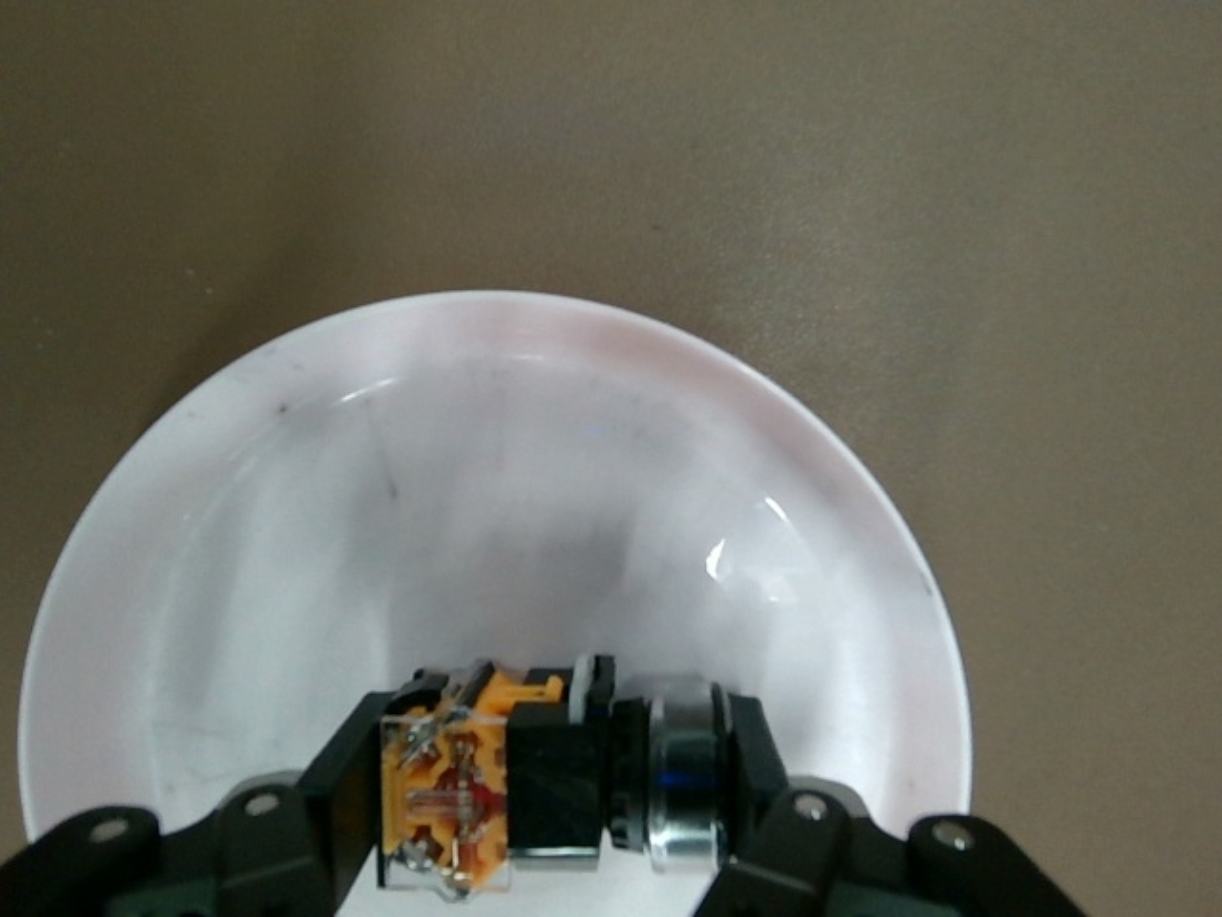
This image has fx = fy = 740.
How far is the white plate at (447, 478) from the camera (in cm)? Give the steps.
Physical size: about 17.1 cm
Opposite edges: (58, 565), (923, 560)
Size in pixels = sqrt((923 - 58)^2 + (565 - 560)^2) = 865 px
Distance = focal length * physical size / size in pixels = 740 * 17.1 / 865 = 14.6 cm
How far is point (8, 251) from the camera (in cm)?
15.8
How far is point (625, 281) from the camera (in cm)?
15.2
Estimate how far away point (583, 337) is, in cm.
14.6
